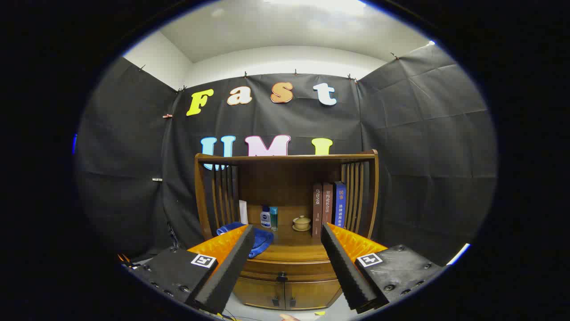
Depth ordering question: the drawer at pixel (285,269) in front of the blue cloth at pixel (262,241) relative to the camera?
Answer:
yep
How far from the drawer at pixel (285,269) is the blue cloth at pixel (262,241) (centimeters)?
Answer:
The distance is about 14.6 centimeters.
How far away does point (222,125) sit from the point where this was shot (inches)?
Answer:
I'd say 42.3 inches.
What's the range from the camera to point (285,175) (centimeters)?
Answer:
Looks like 72.0 centimeters.
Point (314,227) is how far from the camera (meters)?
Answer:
0.538 meters from the camera.
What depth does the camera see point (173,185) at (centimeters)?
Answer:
Roughly 103.5 centimeters from the viewpoint.
